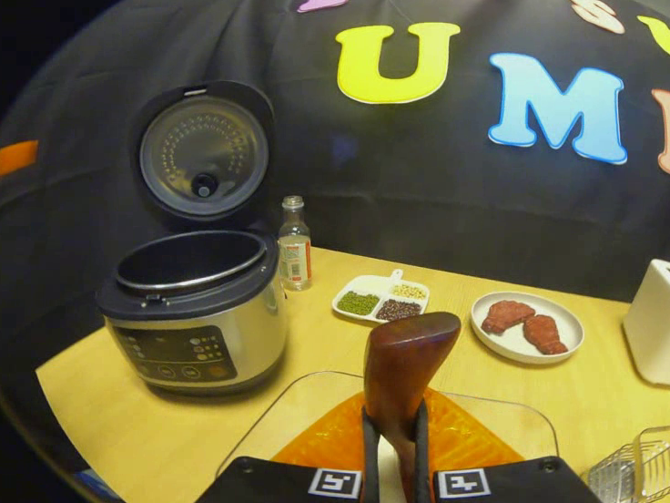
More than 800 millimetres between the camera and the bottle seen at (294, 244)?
no
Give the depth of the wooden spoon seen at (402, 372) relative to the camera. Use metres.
approximately 0.083 metres
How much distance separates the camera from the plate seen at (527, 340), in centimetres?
approximately 36.1 centimetres
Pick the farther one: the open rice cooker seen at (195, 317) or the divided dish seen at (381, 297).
the divided dish
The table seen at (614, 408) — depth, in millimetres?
approximately 182 millimetres
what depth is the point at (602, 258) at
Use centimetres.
approximately 53.4 centimetres
